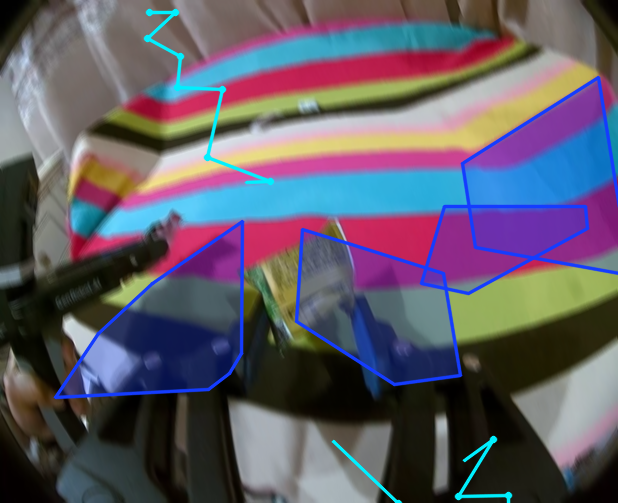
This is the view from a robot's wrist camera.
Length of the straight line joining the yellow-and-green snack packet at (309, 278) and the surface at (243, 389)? 54 millimetres.
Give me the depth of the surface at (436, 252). 151 millimetres.
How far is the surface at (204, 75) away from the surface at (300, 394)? 612 millimetres.
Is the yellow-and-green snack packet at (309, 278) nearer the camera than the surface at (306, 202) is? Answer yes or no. Yes.
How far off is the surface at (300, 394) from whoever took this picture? 114 millimetres.
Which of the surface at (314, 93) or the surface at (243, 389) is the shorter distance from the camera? The surface at (243, 389).
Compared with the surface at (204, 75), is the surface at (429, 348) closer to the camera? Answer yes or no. Yes.
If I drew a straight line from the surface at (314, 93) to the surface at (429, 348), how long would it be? 423 millimetres.
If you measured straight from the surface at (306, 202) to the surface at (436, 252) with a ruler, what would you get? 120 millimetres.
